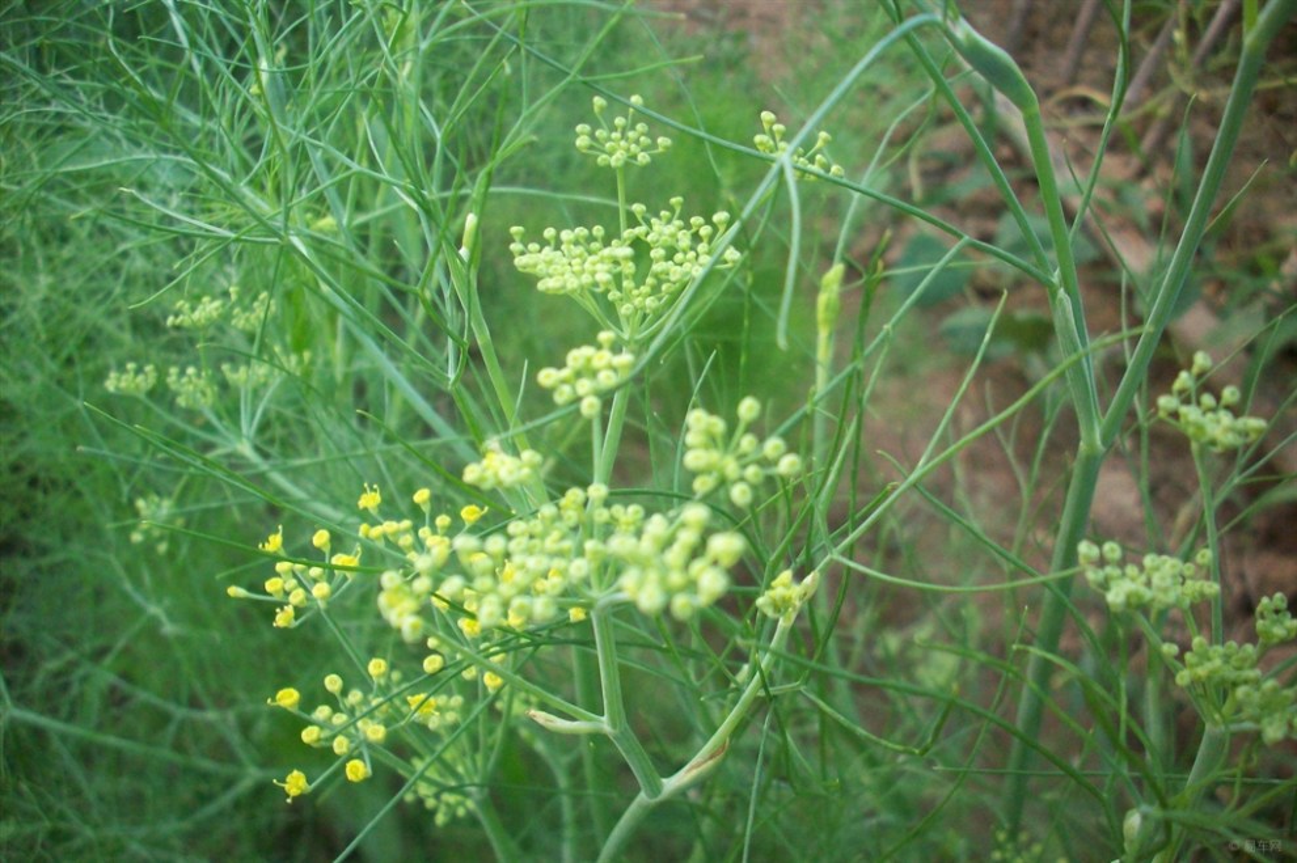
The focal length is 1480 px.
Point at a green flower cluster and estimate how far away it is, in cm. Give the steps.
Position in the image: (548, 566)
Edge pixels: (241, 593), (744, 550)
Span in pixels = sqrt((744 - 241)**2 + (593 - 550)**2) = 505 px
Physical span ~ 6.9 cm
Distance = focal length * physical span / span in pixels = 1480 * 6.9 / 505 = 20.2 cm
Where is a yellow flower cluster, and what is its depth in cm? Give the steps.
Position in the image: (364, 718)
Edge pixels: (275, 783), (461, 697)
Span in pixels = sqrt((461 - 275)**2 + (783 - 697)**2) = 205 px
Physical span ~ 3.5 cm
Distance = focal length * physical span / span in pixels = 1480 * 3.5 / 205 = 25.3 cm
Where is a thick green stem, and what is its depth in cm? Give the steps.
Position in the image: (1051, 624)
Edge pixels: (1009, 828), (1090, 448)
Span in pixels = sqrt((1090 - 1009)**2 + (828 - 448)**2) = 389 px
Physical span ~ 7.3 cm
Distance = focal length * physical span / span in pixels = 1480 * 7.3 / 389 = 27.8 cm
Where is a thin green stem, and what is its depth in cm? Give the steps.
Position in the image: (1211, 538)
Edge pixels: (1195, 441), (1221, 643)
Span in pixels = sqrt((1221 - 1195)**2 + (643 - 441)**2) = 204 px
Physical span ~ 3.1 cm
Distance = focal length * physical span / span in pixels = 1480 * 3.1 / 204 = 22.5 cm
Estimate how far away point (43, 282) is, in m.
0.383
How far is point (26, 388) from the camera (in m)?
0.382
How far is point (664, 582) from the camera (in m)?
0.183
